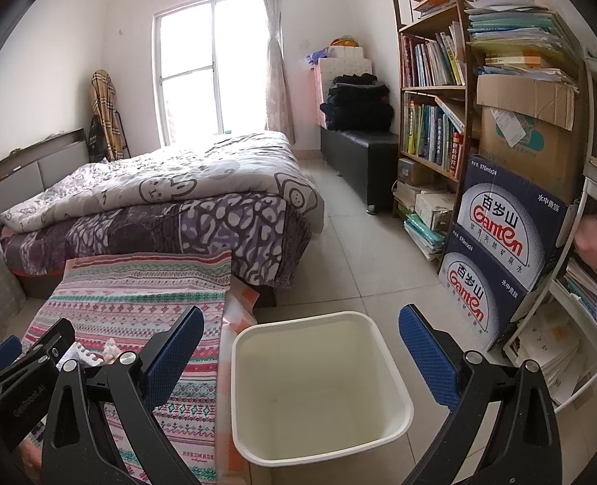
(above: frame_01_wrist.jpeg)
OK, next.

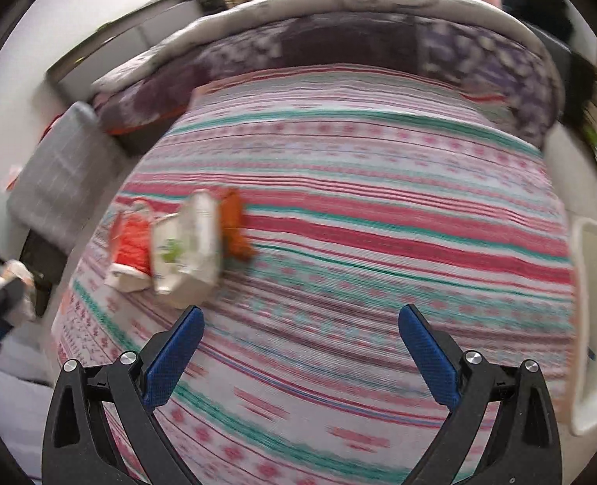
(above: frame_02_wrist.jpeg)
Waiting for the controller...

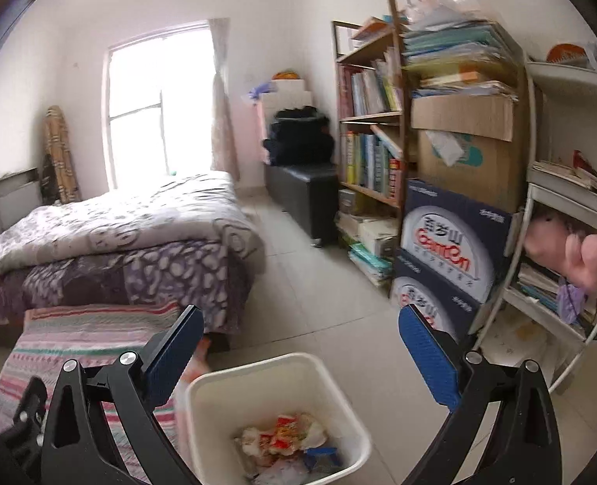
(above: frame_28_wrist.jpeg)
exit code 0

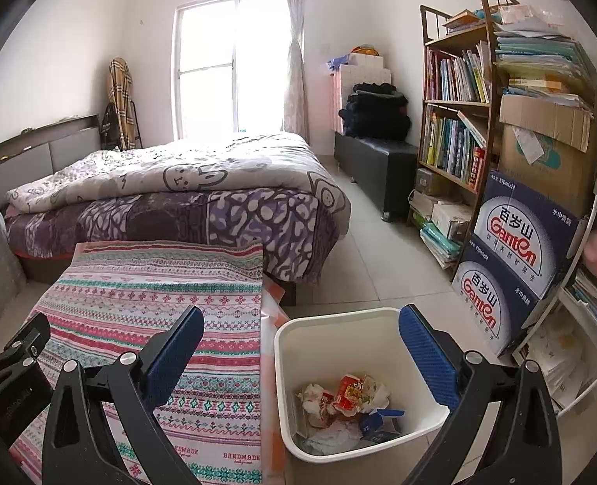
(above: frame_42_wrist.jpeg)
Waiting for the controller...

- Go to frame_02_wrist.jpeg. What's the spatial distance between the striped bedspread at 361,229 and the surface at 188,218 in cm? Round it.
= 14
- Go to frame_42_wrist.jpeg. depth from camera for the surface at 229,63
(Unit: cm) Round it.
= 200
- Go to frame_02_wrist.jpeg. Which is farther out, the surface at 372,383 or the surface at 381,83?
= surface at 381,83
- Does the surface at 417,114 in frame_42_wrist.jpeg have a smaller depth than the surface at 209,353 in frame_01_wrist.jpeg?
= Nope.
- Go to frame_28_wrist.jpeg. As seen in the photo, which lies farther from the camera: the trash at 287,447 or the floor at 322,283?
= floor
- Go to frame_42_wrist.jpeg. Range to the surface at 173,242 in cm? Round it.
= 56
